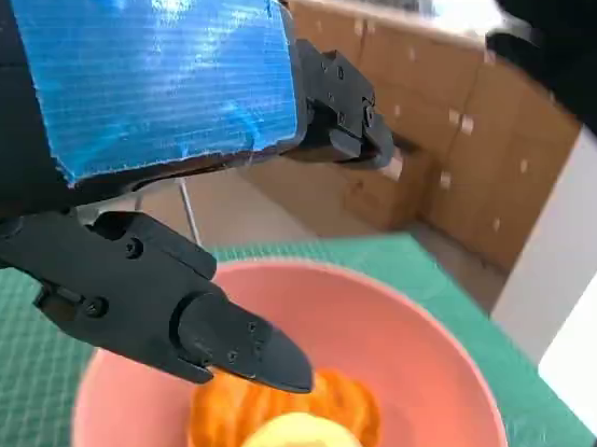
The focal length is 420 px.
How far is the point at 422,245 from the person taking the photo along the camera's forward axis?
5.921 feet

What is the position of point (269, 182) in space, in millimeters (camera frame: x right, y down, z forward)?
(-144, -207, 2139)

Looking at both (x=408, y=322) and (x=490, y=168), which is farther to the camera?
(x=490, y=168)

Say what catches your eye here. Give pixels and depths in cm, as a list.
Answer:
- orange bread (331, 403): 23.7 cm
- bowl (440, 367): 23.6 cm

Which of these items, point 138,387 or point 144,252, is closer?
point 144,252

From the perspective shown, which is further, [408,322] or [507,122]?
[507,122]

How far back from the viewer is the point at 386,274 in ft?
1.494

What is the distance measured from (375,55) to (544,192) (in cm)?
98.8

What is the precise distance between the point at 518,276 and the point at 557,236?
138mm

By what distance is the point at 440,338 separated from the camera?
23.9cm

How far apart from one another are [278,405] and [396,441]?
73mm

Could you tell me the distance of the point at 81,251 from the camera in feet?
0.249

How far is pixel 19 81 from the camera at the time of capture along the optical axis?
51 mm

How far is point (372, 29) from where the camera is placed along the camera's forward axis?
197.4 centimetres

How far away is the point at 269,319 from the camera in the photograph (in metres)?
0.293

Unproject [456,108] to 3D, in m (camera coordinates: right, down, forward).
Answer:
(0.640, -0.468, 1.705)

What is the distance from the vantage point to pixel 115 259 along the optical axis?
0.265ft
